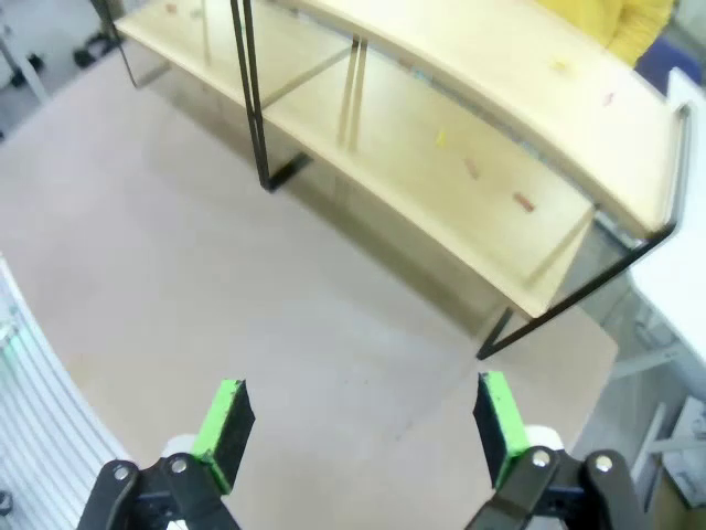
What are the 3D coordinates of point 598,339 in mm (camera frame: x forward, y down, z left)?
(545, 105, -388)

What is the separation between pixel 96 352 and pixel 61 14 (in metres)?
3.57

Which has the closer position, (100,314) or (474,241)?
(474,241)

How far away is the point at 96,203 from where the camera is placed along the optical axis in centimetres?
56.6

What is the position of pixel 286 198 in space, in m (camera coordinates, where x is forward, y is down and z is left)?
(0.593, -0.114, 0.102)

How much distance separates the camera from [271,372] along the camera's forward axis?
0.49 metres

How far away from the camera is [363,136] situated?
1.463ft

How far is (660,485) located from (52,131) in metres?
2.31

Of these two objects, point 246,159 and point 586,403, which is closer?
point 586,403

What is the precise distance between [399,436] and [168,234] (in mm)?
435

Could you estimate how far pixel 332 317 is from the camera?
529mm

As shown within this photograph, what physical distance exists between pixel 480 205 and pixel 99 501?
42.5cm

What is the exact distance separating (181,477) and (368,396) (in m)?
0.43

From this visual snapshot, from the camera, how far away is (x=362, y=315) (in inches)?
21.02

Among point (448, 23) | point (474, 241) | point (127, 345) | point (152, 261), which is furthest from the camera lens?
point (152, 261)

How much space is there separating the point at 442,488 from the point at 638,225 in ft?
1.28

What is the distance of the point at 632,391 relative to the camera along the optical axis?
134.5 centimetres

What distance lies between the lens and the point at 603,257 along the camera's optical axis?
159.8cm

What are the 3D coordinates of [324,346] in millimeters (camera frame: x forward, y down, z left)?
(513, 95, 37)

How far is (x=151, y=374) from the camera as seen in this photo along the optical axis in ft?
1.56

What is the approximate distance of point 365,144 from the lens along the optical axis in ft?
1.45

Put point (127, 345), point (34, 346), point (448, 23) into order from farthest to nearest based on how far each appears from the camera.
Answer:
1. point (34, 346)
2. point (127, 345)
3. point (448, 23)

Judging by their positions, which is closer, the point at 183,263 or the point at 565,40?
the point at 565,40
